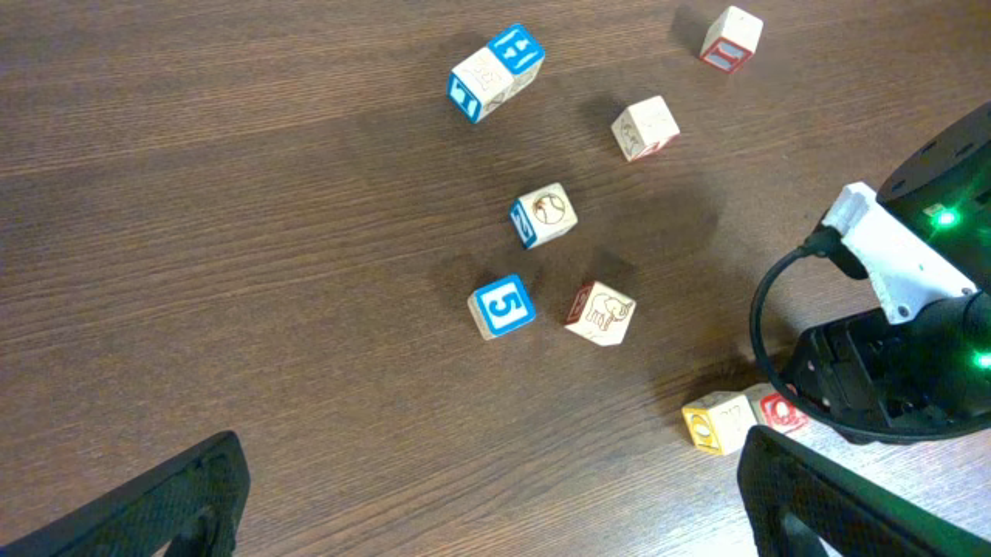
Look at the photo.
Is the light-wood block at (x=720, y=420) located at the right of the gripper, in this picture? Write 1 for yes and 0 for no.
1
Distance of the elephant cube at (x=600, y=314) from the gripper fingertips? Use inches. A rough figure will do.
9 inches
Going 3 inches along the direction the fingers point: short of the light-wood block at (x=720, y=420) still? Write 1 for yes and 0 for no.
1
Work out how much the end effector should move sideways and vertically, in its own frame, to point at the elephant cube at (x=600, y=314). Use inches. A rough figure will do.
right by 3 inches, down by 3 inches
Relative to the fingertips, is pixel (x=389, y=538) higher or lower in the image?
lower
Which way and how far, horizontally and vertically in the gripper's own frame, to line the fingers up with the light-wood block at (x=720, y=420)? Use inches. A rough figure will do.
right by 6 inches, down by 6 inches
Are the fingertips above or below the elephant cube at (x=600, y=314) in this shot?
below
